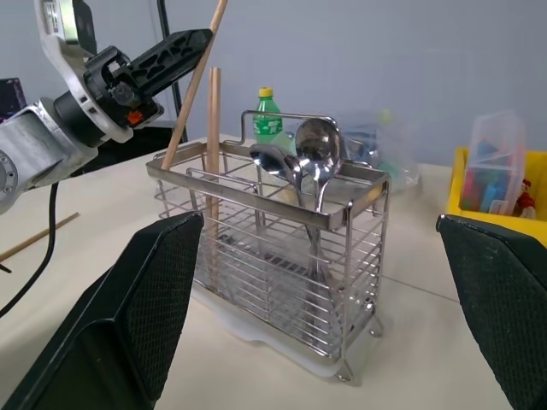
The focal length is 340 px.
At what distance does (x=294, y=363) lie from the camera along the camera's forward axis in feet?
0.892

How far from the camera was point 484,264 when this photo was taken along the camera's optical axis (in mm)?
78

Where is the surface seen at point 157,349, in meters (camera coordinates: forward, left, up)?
(0.069, 0.023, -0.030)

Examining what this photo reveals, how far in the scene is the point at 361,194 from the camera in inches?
8.29

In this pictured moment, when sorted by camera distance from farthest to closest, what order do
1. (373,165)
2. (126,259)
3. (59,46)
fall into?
(373,165) > (59,46) > (126,259)

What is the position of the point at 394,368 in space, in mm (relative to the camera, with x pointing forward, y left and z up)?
(258, -97, -127)

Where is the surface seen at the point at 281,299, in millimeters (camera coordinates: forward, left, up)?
(270, -10, -76)

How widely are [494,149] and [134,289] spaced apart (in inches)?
20.00

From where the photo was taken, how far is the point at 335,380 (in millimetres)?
254

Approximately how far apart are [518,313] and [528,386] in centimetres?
1.4

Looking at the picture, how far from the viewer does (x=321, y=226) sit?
198 millimetres

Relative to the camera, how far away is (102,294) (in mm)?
61

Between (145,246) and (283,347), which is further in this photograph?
(283,347)

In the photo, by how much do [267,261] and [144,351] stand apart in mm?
200

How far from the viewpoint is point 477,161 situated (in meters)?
0.389

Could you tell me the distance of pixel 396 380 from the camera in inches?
9.81

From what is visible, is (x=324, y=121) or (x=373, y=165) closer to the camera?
(x=324, y=121)

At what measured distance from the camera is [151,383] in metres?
0.066

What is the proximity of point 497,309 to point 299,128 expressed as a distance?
203 mm

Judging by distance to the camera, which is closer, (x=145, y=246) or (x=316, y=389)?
(x=145, y=246)

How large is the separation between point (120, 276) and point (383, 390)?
0.243 metres

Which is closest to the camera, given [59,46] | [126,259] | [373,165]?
[126,259]

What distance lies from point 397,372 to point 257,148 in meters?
0.204
